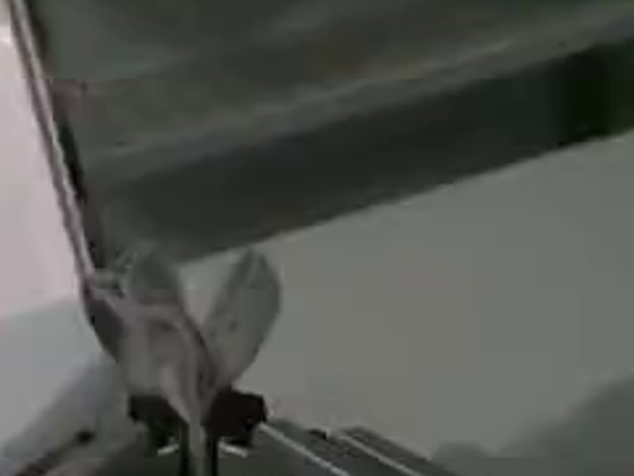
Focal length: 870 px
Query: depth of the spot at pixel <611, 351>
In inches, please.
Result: 16.5 inches
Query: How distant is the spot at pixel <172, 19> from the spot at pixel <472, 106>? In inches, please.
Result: 22.3 inches
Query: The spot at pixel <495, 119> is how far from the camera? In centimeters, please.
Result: 165.4 centimeters
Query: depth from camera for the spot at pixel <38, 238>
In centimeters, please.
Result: 163.9 centimeters
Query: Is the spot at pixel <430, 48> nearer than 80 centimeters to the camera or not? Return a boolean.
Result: false
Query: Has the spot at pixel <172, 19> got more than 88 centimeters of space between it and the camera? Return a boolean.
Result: true
